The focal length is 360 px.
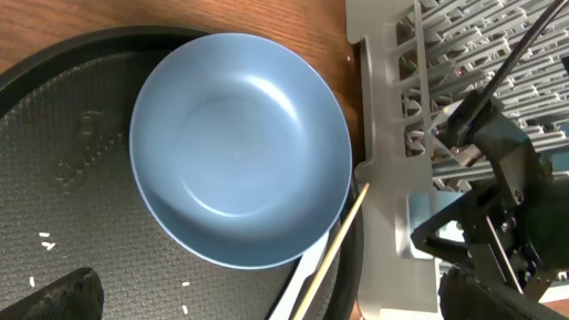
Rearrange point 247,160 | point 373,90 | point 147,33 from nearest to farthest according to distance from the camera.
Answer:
point 147,33 < point 247,160 < point 373,90

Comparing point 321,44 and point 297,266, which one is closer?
point 297,266

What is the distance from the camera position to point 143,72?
1.030ft

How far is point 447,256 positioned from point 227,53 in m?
0.253

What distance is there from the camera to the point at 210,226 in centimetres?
31.9

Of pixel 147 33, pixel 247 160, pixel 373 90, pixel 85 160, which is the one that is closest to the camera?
pixel 85 160

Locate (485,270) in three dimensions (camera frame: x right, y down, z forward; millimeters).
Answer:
(125, 69, 228)

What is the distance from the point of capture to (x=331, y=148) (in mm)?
359

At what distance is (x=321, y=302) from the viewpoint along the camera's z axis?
36.1 cm

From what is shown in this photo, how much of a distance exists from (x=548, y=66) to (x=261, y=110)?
40.3 centimetres

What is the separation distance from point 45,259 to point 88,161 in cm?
7.9

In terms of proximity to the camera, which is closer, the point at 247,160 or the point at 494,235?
the point at 494,235

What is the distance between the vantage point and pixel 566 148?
20.12 inches

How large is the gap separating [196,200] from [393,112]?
0.220 m

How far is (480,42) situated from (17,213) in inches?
20.47

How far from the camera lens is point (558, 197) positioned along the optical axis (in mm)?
216

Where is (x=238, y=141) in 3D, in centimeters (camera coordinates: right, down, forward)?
(-4.5, -1.8, 34.8)

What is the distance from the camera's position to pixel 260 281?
0.336 meters

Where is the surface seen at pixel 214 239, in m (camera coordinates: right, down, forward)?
(-0.061, 0.068, 0.308)

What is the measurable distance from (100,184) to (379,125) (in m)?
0.281

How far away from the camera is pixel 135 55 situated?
31.3 centimetres

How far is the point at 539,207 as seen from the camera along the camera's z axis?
0.222 meters

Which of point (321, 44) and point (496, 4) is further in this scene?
point (496, 4)
